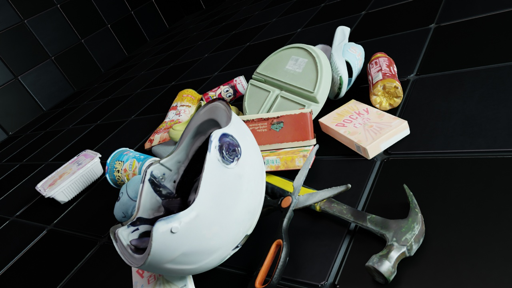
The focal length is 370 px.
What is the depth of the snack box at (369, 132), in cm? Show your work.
Edge pixels: (318, 121), (409, 132)
Physical span across the view ≈ 16.4 cm
Span in pixels = √((409 - 318)² + (132 - 121)²) = 92 px
Depth = focal length · physical span / span in pixels = 370 · 16.4 / 92 = 66.0 cm
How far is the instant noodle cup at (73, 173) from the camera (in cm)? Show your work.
Edge pixels: (44, 197), (100, 155)
Physical span across the view ≈ 19.6 cm
Span in pixels = √((100 - 44)² + (197 - 155)²) = 70 px
Depth = focal length · physical span / span in pixels = 370 · 19.6 / 70 = 103.6 cm
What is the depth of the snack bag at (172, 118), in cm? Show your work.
Edge pixels: (189, 88), (148, 149)
Physical span across the view ≈ 21.1 cm
Span in pixels = √((189 - 148)² + (149 - 88)²) = 73 px
Depth = focal length · physical span / span in pixels = 370 · 21.1 / 73 = 106.9 cm
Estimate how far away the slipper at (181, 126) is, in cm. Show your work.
Edge pixels: (168, 136), (237, 107)
Physical span across the view ≈ 17.8 cm
Span in pixels = √((237 - 168)² + (136 - 107)²) = 75 px
Depth = focal length · physical span / span in pixels = 370 · 17.8 / 75 = 87.8 cm
